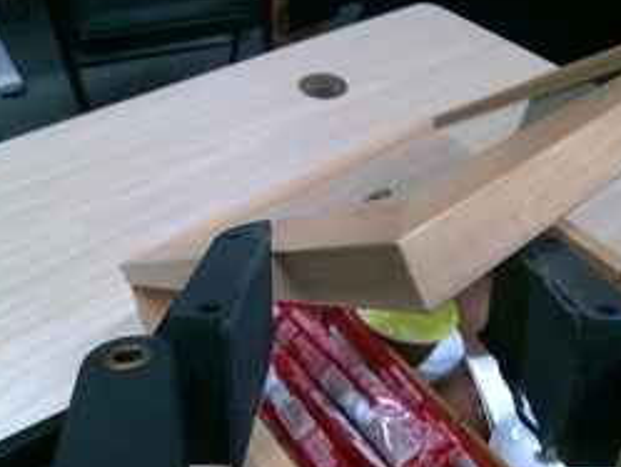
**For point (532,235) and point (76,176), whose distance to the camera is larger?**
point (76,176)

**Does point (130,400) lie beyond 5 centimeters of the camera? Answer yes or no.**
yes

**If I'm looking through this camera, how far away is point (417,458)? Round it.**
21 centimeters

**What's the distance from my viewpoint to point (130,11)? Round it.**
109 centimeters

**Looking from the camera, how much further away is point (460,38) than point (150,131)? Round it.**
15 centimeters

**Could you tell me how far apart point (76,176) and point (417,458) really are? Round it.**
35 centimeters

